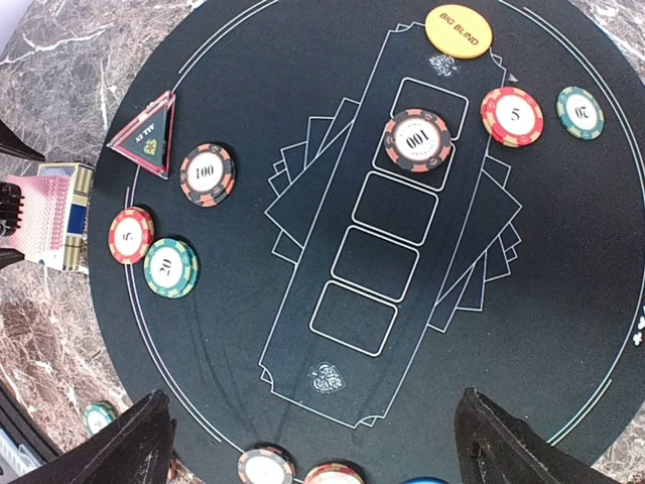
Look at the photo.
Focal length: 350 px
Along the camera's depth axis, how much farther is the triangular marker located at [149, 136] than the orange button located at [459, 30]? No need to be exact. Approx. 4 cm.
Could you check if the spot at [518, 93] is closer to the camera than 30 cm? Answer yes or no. Yes.
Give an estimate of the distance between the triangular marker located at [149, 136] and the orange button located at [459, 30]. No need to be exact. Approx. 24 cm.
